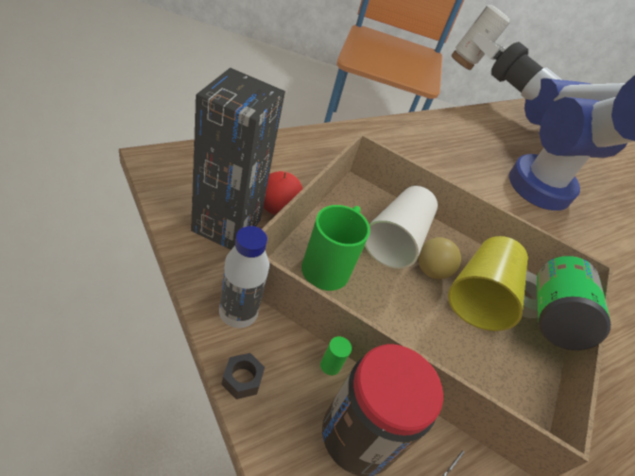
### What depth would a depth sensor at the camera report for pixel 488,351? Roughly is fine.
The distance between the lens and pixel 488,351 is 59 centimetres.

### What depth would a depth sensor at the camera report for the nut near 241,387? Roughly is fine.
The distance between the lens and the nut near 241,387 is 47 centimetres.

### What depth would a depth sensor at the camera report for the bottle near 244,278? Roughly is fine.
The distance between the lens and the bottle near 244,278 is 47 centimetres.

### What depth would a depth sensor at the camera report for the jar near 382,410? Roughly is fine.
The distance between the lens and the jar near 382,410 is 38 centimetres.

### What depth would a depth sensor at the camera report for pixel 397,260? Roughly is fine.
The distance between the lens and pixel 397,260 is 65 centimetres.

